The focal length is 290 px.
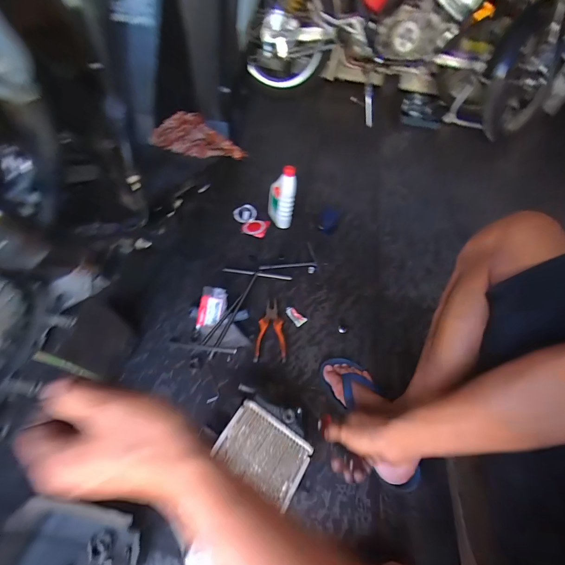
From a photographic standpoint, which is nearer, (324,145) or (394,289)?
(394,289)

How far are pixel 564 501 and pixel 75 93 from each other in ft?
2.157

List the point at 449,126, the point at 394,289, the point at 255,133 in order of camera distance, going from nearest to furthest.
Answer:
the point at 394,289 → the point at 255,133 → the point at 449,126

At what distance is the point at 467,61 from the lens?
147.2 cm

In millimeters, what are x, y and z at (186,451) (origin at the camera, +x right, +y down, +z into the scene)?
(-68, 120, 208)

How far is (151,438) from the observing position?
20.5cm

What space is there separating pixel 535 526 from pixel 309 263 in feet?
2.153

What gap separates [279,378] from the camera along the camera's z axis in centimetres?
63.3

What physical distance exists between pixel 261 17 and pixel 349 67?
54.1 cm

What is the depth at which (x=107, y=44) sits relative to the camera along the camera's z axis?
2.058ft

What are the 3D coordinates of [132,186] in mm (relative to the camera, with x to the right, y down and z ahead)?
(-209, -134, 409)

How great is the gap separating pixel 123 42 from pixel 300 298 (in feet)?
2.226

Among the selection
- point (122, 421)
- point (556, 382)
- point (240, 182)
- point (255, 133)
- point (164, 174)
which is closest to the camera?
point (122, 421)

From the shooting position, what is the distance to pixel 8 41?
0.700 ft

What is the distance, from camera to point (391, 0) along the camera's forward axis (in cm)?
114.4

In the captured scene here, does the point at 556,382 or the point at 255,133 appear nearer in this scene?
the point at 556,382

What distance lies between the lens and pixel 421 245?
3.081ft

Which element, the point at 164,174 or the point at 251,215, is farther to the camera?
the point at 251,215

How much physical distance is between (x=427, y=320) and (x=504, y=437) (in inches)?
17.59

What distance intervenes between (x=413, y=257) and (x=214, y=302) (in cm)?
61.3

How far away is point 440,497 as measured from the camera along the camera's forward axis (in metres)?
0.532

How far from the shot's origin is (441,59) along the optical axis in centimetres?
139.6

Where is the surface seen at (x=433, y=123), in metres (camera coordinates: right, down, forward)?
(0.798, -0.842, 1.556)
